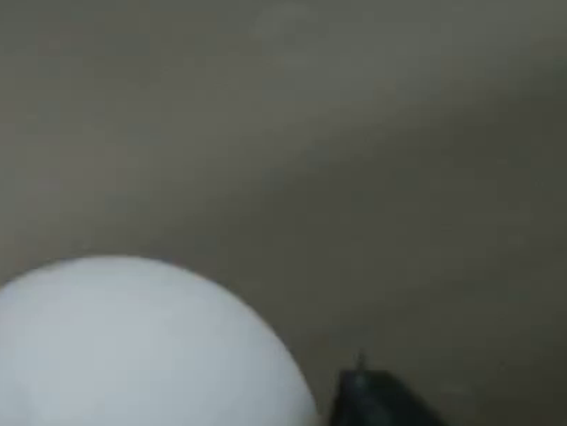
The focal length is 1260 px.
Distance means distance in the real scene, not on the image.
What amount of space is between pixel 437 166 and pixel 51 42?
0.232 ft

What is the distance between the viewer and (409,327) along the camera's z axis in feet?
0.730

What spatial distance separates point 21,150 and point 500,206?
0.085 m

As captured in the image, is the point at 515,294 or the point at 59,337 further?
the point at 515,294

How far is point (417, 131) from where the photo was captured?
223mm

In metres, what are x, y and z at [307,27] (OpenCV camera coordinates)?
(0.004, -0.031, 0.215)

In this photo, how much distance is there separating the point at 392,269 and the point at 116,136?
0.175 ft

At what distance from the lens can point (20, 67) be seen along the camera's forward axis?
0.197 meters

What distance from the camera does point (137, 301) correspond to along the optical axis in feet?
0.358

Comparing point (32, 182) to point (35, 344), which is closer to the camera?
point (35, 344)

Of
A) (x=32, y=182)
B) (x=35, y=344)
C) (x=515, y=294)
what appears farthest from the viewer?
(x=515, y=294)

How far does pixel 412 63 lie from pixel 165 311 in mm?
122

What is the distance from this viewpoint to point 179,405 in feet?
0.343

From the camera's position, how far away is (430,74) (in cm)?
22.4

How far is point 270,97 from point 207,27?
16 millimetres

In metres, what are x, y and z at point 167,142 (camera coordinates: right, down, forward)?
(-0.019, -0.012, 0.206)

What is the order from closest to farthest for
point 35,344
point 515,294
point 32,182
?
1. point 35,344
2. point 32,182
3. point 515,294

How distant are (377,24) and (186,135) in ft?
0.128

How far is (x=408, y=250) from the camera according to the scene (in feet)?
0.730

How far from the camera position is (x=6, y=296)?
0.370 feet

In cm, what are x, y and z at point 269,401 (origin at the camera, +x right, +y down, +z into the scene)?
(-0.1, 1.6, 10.9)

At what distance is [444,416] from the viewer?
226mm
